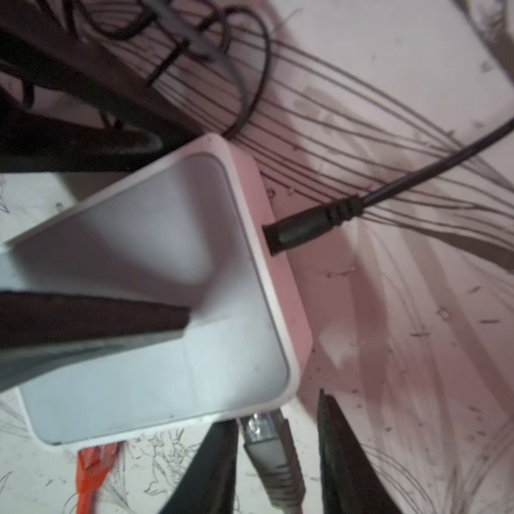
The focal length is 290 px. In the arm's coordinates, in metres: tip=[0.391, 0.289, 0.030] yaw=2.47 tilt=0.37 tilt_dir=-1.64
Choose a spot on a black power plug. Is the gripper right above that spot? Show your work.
Black power plug: at (300, 227)
Where the gripper would land: (273, 415)
Offset right in the image ≈ 0.009 m
Offset up in the image ≈ 0.058 m
Image right, in the arm's axes = (cos(yaw), sin(yaw)) = (cos(2.47), sin(2.47)) = (-0.783, 0.622)
Image up, in the arm's axes = (-sin(yaw), cos(yaw)) = (-0.622, -0.783)
Move = offset right × image right + offset up × image up = 0.009 × (-0.783, 0.622) + 0.058 × (-0.622, -0.783) = (-0.043, -0.040) m
Target = tip + move = (0.391, 0.289) + (-0.043, -0.040) = (0.348, 0.249) m
Length of the move = √((-0.043)² + (-0.040)²) = 0.059 m
Lined up (within 0.02 m)? 0.059 ≥ 0.02, so no
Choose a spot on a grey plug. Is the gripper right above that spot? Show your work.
Grey plug: at (274, 463)
Where the gripper would land: (273, 415)
Offset right in the image ≈ 0.002 m
Offset up in the image ≈ -0.007 m
Image right, in the arm's axes = (cos(yaw), sin(yaw)) = (cos(2.47), sin(2.47)) = (-0.783, 0.622)
Image up, in the arm's axes = (-sin(yaw), cos(yaw)) = (-0.622, -0.783)
Move = offset right × image right + offset up × image up = 0.002 × (-0.783, 0.622) + (-0.007) × (-0.622, -0.783) = (0.003, 0.007) m
Target = tip + move = (0.391, 0.289) + (0.003, 0.007) = (0.394, 0.296) m
Length of the move = √(0.003² + 0.007²) = 0.008 m
Lined up (within 0.02 m)? 0.008 < 0.02, so yes
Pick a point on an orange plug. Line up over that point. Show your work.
Orange plug: at (93, 463)
Where the gripper would land: (273, 415)
Offset right in the image ≈ -0.084 m
Offset up in the image ≈ -0.042 m
Image right, in the arm's axes = (cos(yaw), sin(yaw)) = (cos(2.47), sin(2.47)) = (-0.783, 0.622)
Image up, in the arm's axes = (-sin(yaw), cos(yaw)) = (-0.622, -0.783)
Move = offset right × image right + offset up × image up = -0.084 × (-0.783, 0.622) + (-0.042) × (-0.622, -0.783) = (0.092, -0.019) m
Target = tip + move = (0.391, 0.289) + (0.092, -0.019) = (0.483, 0.270) m
Length of the move = √(0.092² + (-0.019)²) = 0.094 m
Lined up before the move (within 0.02 m)? 0.094 ≥ 0.02, so no
